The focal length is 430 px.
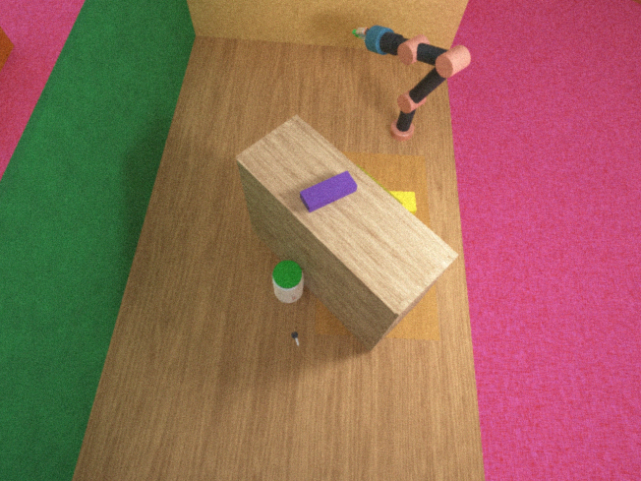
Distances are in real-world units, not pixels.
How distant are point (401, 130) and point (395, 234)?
2.237 feet

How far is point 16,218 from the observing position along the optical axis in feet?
2.53

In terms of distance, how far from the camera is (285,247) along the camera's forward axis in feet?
3.84

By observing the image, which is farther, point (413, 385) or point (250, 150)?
point (413, 385)

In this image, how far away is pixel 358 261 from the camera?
903 millimetres

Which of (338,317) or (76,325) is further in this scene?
(338,317)

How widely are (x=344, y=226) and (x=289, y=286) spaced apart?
0.28 metres

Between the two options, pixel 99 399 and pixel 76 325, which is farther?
pixel 99 399

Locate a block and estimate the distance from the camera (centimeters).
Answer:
[327,191], 94.4 centimeters

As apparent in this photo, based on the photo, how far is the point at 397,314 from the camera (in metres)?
0.86

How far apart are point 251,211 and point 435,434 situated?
2.527ft

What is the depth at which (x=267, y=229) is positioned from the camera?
3.913ft

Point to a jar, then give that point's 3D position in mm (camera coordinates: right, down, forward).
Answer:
[287,280], at (-87, 106, 1135)

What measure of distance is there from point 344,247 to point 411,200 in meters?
0.54

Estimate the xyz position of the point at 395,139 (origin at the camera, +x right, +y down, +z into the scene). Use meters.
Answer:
(0.269, -0.362, 1.517)

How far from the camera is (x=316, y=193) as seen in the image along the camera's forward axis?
941 millimetres

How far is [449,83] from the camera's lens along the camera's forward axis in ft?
8.79

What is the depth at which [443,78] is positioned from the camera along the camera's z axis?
3.940 ft

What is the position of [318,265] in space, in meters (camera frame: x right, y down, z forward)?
(-0.006, 0.060, 1.046)
